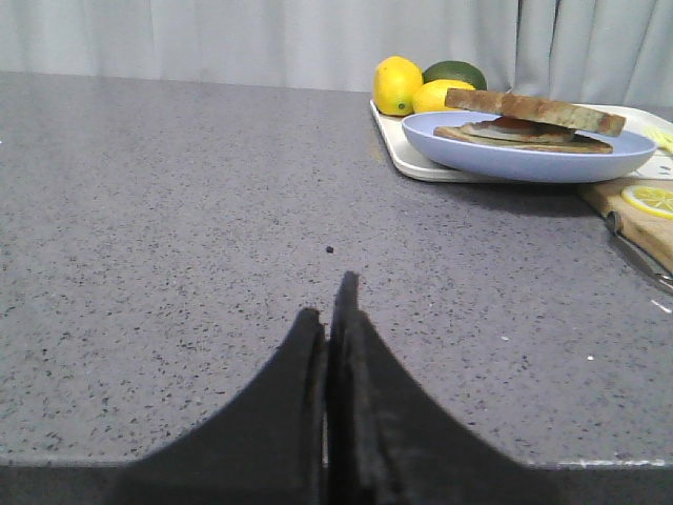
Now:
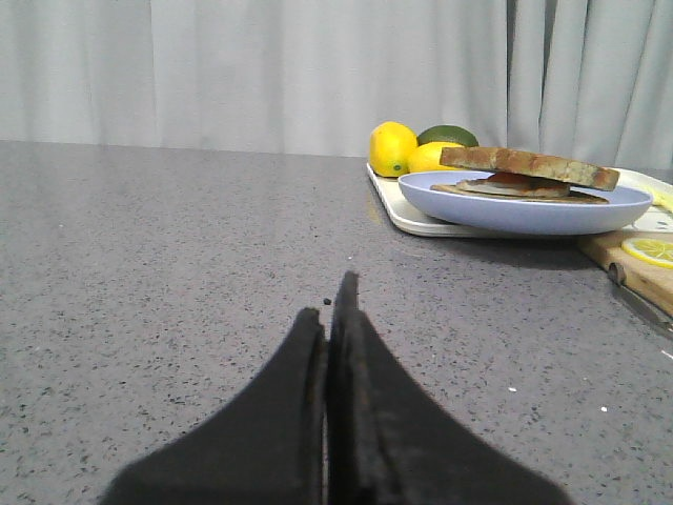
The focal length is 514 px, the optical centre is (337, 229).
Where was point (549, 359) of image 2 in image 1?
[541, 308]
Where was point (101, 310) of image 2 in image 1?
[112, 256]
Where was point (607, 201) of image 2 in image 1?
[610, 148]
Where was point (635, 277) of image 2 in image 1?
[632, 227]
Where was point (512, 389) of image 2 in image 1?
[504, 338]
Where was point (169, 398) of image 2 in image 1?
[181, 343]
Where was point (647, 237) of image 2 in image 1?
[648, 184]
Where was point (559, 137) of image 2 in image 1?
[570, 72]
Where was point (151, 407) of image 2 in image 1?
[165, 352]
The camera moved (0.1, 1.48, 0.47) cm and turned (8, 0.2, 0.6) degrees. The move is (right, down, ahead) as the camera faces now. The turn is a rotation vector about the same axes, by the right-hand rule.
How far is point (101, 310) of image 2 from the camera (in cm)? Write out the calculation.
Match in image 1: (112, 256)
Lens distortion: small
Corrected for the turn = (112, 256) rotated by (-8, -0.2, -0.6) degrees = (107, 332)
Disparity in y = 332 - 310 = 22 px
Pixels from centre = 332 - 229 = 103 px
Depth = (focal length · move down - pixels from centre · move ahead) / disparity = (514 · 1.48 - 103 · 0.47) / 22 = (760.72 - 48.41) / 22 = 712.31 / 22 = 32.4 cm
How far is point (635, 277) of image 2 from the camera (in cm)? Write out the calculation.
Match in image 1: (632, 227)
Lens distortion: small
Corrected for the turn = (632, 227) rotated by (-8, -0.2, -0.6) degrees = (633, 296)
Disparity in y = 296 - 277 = 19 px
Pixels from centre = 296 - 229 = 67 px
Depth = (focal length · move down - pixels from centre · move ahead) / disparity = (514 · 1.48 - 67 · 0.47) / 19 = (760.72 - 31.49) / 19 = 729.23 / 19 = 38.4 cm
